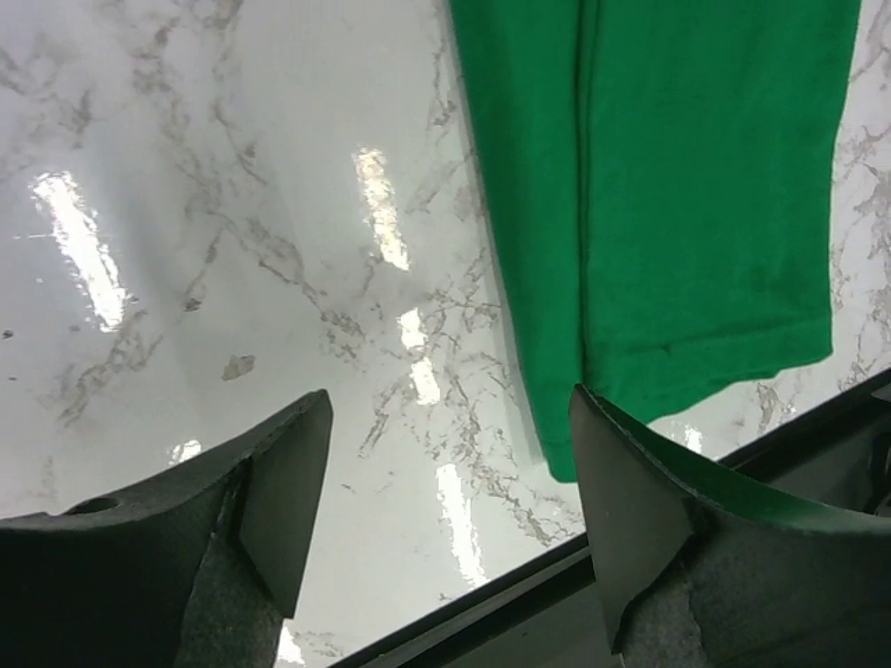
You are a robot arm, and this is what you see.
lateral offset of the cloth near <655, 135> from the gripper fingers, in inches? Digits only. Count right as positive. 3.0
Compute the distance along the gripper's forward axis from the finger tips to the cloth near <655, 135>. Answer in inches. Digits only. 4.1
